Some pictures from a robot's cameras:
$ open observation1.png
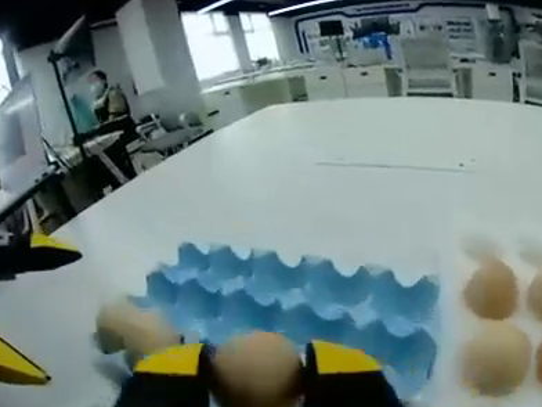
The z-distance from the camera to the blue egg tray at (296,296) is 18.5 cm.
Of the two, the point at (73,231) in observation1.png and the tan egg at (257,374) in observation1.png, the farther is the point at (73,231) in observation1.png.
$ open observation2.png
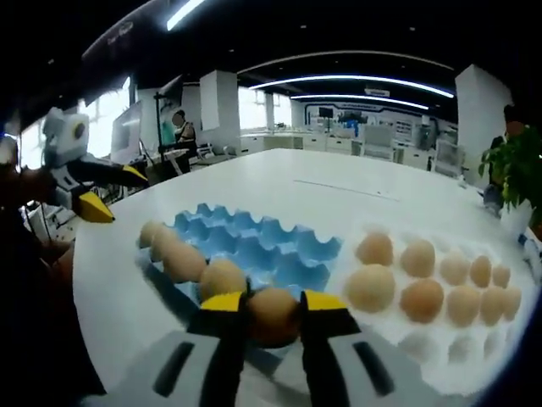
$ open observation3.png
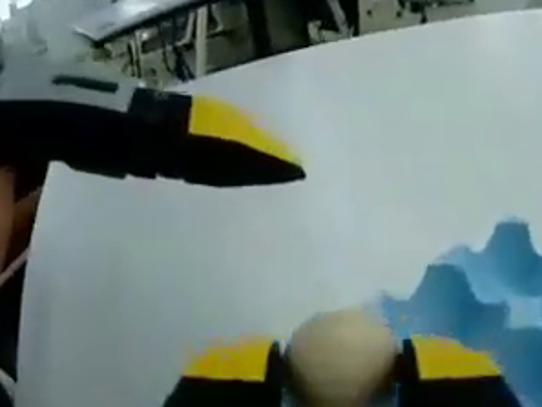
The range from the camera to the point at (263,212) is 26.5 cm.
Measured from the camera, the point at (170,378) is 17.8 cm away.
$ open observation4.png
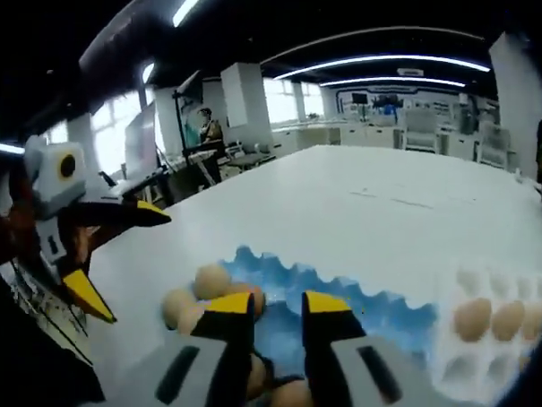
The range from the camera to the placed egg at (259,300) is 14.1 cm.
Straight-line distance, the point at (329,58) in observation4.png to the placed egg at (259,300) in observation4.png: 559.6 cm.
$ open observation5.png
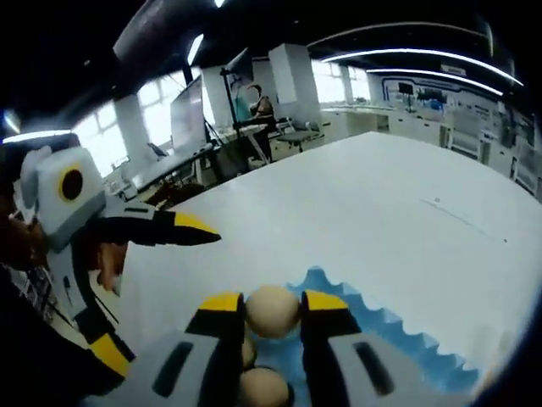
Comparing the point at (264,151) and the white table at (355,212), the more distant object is the point at (264,151).
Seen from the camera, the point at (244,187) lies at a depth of 46.7 cm.
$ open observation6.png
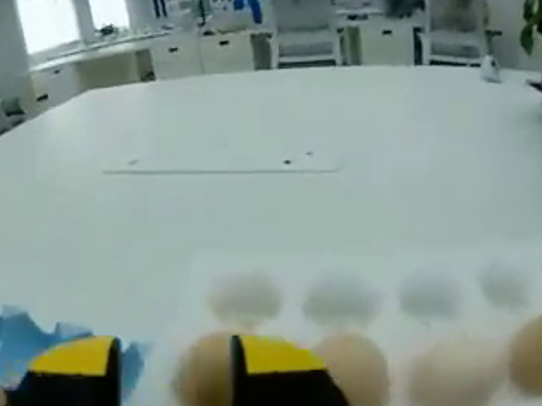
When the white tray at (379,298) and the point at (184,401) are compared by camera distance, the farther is the white tray at (379,298).
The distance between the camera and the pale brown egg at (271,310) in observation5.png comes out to 9.7 cm.
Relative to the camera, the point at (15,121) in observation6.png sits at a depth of 188.9 cm.
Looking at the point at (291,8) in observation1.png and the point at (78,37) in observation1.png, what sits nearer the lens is the point at (78,37) in observation1.png.
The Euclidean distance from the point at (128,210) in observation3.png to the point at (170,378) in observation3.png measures 15.6 cm.
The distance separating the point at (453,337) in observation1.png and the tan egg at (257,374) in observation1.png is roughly 11.7 cm.
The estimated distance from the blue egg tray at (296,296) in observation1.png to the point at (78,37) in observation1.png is 187.3 cm.
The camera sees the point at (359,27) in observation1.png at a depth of 467.3 cm.
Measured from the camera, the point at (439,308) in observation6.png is 17.5 cm away.
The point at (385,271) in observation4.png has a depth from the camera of 18.6 cm.
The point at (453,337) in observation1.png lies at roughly 13.1 cm from the camera.
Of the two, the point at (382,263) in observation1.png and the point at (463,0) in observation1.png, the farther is the point at (463,0) in observation1.png.
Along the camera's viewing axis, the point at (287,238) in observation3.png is 24.2 cm out.
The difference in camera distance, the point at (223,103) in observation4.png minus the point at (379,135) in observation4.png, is 235.3 cm.
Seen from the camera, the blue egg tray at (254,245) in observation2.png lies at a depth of 19.1 cm.
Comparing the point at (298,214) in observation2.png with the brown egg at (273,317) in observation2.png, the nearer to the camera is the brown egg at (273,317) in observation2.png.
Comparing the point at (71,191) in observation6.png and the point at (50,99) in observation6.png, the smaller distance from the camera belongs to the point at (71,191) in observation6.png.
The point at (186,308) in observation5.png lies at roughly 18.5 cm from the camera.
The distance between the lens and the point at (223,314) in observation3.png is 20.5 cm.
